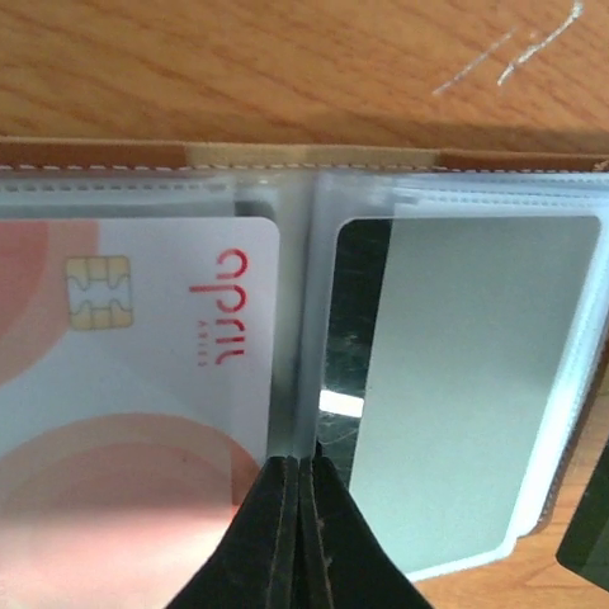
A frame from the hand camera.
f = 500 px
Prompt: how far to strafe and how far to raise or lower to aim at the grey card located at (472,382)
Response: Just 3.5 centimeters right and 1.7 centimeters up.

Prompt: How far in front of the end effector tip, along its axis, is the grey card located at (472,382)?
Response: Approximately 1.1 centimeters.

